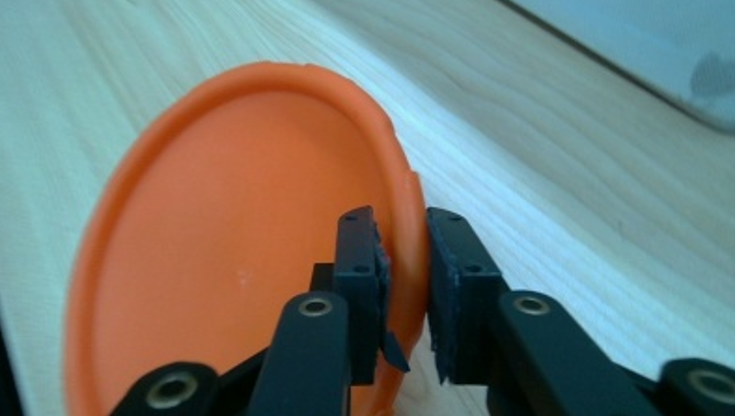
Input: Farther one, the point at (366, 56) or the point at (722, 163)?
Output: It would be the point at (366, 56).
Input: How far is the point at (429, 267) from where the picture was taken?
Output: It's roughly 3.6 inches from the lens.
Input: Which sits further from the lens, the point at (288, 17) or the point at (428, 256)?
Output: The farther one is the point at (288, 17).
